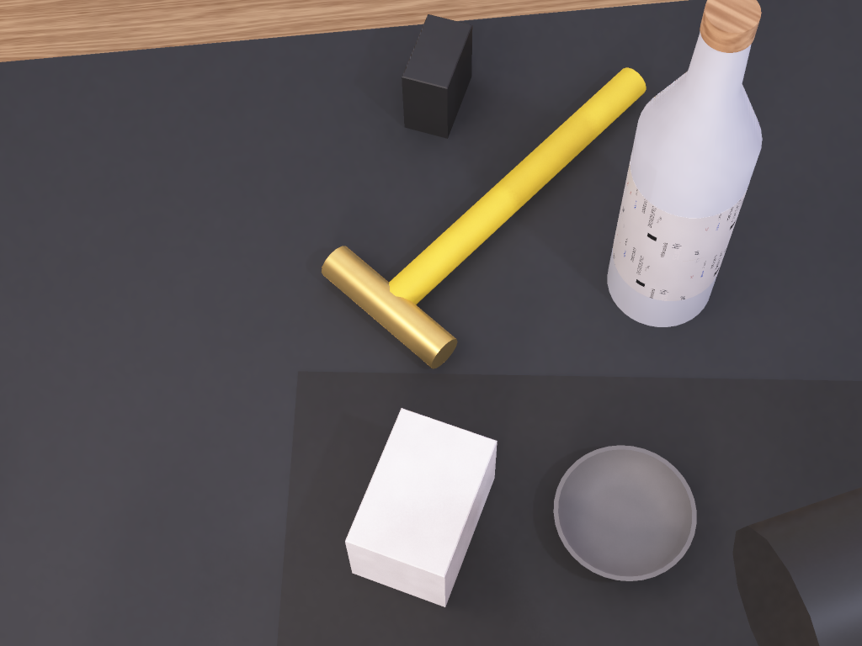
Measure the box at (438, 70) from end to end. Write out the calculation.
Actual span: about 8.8 cm
Opposite edges: (416, 129), (457, 22)
Span in pixels = sqrt((457 - 416)^2 + (129 - 22)^2) = 115 px
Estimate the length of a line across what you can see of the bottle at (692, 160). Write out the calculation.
Actual span: about 7.3 cm
Opposite edges: (633, 148), (752, 173)
Span in pixels = sqrt((752 - 633)^2 + (173 - 148)^2) = 122 px
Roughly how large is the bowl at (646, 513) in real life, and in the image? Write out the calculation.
Actual span: about 9.3 cm
Opposite edges: (554, 513), (696, 513)
Span in pixels = 696 - 554 = 142 px
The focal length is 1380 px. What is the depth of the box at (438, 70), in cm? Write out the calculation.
Depth = focal length * actual span / span in pixels = 1380 * 8.8 / 115 = 105.6 cm
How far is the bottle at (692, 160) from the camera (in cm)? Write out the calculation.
Depth = focal length * actual span / span in pixels = 1380 * 7.3 / 122 = 82.6 cm
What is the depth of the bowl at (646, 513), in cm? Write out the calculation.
Depth = focal length * actual span / span in pixels = 1380 * 9.3 / 142 = 90.4 cm
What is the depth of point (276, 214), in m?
1.04
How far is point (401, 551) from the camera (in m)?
0.85
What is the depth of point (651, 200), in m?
0.86
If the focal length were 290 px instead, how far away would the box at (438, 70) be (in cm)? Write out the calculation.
Depth = focal length * actual span / span in pixels = 290 * 8.8 / 115 = 22.2 cm
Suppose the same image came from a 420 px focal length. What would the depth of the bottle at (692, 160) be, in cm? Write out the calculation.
Depth = focal length * actual span / span in pixels = 420 * 7.3 / 122 = 25.1 cm
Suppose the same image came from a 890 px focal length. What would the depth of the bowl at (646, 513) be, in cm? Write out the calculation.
Depth = focal length * actual span / span in pixels = 890 * 9.3 / 142 = 58.3 cm
